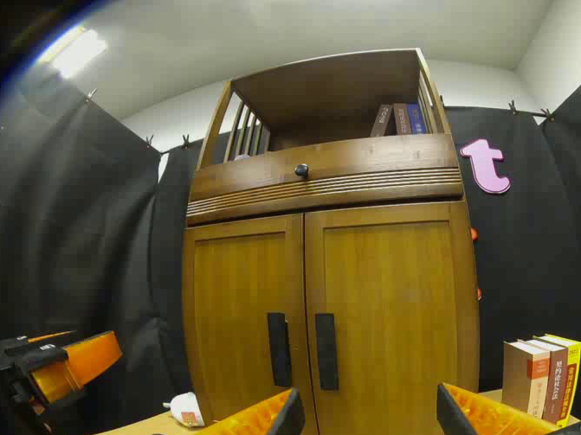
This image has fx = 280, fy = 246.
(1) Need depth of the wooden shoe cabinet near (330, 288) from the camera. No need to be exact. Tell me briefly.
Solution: 18 inches.
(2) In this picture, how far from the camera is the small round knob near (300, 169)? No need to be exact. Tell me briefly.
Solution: Around 21 inches.
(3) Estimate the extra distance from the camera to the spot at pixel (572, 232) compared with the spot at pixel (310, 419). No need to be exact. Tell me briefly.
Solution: Just about 12 inches.
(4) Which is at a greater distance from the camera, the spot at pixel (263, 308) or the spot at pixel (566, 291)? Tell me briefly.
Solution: the spot at pixel (566, 291)
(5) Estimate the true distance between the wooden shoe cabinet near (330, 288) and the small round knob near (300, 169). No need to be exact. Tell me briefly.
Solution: About 10 inches, straight-line.
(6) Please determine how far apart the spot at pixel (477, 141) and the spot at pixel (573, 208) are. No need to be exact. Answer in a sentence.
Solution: It comes to 22 inches.
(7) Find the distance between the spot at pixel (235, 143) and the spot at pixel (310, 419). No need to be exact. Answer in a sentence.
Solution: It's about 37 inches.
